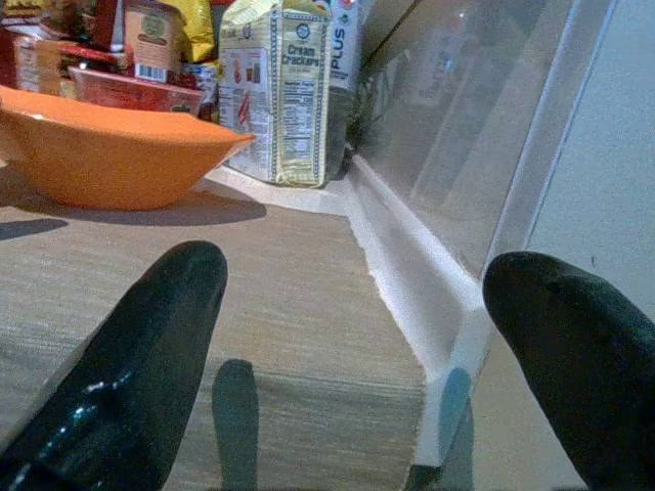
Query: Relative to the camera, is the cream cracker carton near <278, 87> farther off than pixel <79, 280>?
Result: yes
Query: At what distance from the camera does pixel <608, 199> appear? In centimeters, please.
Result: 11.6 centimeters.
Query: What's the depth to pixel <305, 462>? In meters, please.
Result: I'd say 0.142 meters.
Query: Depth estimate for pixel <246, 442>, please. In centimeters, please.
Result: 13.9 centimeters, roughly.
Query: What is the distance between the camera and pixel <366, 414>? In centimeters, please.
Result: I'd say 13.7 centimeters.
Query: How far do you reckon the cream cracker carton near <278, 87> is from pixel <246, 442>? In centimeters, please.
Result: Around 36.1 centimeters, point to point.
